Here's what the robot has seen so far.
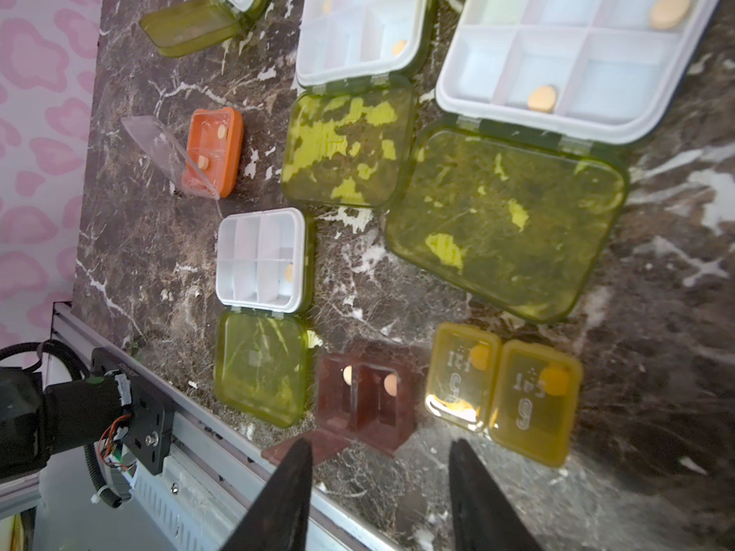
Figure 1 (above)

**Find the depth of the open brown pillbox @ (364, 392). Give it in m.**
0.178 m

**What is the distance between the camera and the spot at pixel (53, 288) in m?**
0.558 m

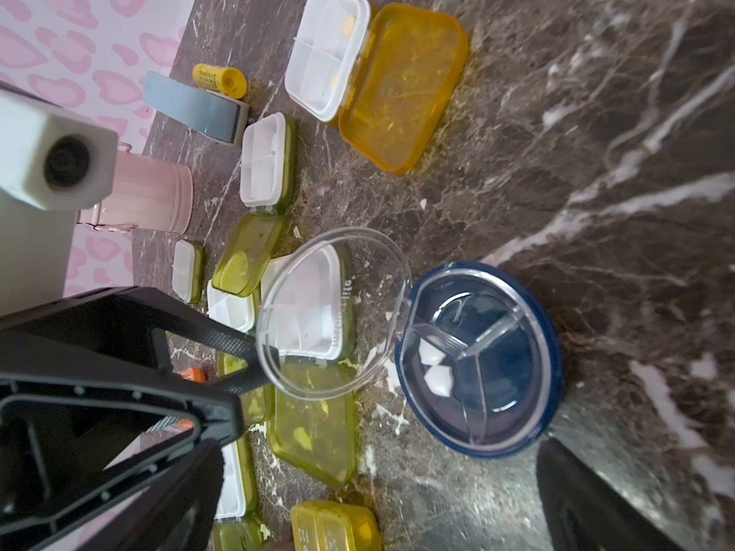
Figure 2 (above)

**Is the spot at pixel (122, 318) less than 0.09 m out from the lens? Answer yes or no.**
no

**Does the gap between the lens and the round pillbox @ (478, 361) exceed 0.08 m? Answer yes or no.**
yes

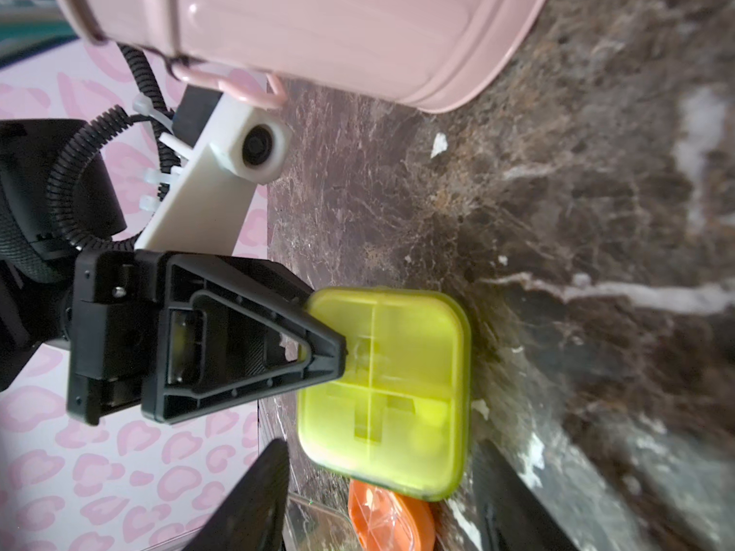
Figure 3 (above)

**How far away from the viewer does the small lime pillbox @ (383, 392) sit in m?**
0.127 m

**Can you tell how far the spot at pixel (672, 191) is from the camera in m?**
0.070 m

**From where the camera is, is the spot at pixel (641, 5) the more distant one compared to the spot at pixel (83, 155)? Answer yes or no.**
no

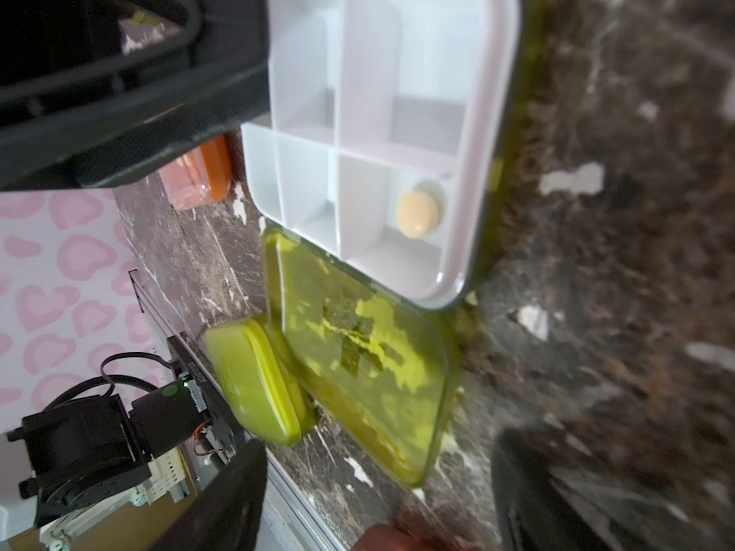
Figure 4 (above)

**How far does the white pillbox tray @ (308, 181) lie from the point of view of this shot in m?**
0.100 m

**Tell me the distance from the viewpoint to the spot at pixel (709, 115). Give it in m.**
0.047 m

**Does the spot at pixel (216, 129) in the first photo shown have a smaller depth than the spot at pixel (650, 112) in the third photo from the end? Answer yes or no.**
no

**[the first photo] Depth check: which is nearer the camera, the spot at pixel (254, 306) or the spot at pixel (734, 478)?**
the spot at pixel (734, 478)

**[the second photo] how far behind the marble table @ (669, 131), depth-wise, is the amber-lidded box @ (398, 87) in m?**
0.080 m

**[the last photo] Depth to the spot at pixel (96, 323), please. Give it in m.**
0.571 m

